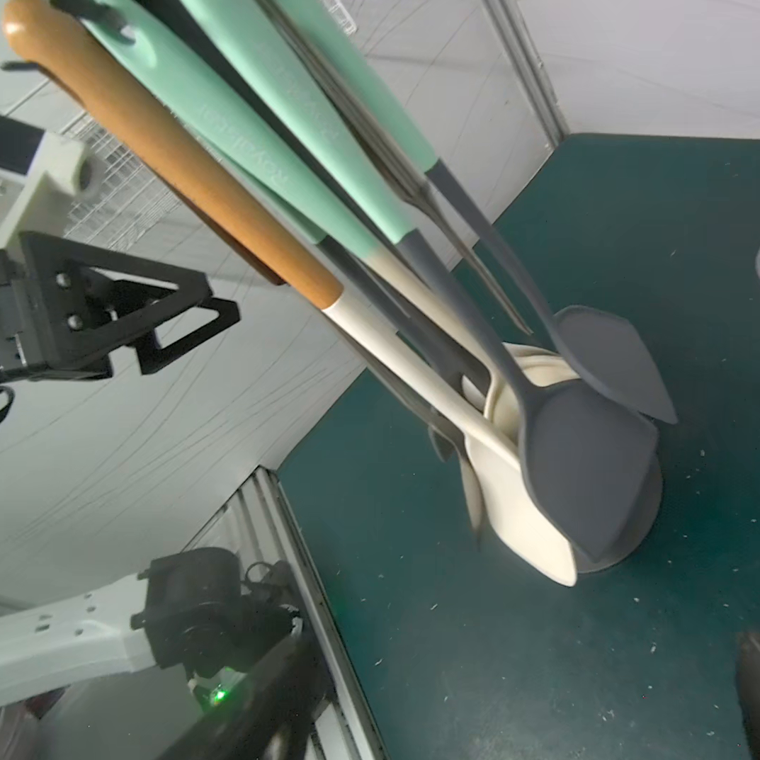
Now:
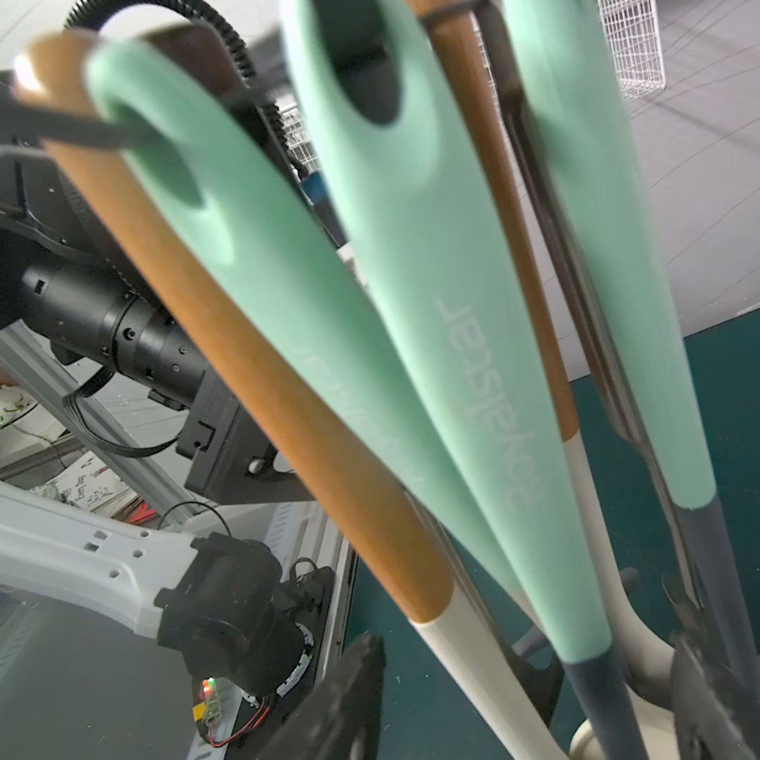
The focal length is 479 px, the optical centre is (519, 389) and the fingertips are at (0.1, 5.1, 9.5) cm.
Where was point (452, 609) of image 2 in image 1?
[345, 296]
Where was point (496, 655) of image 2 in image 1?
[391, 326]
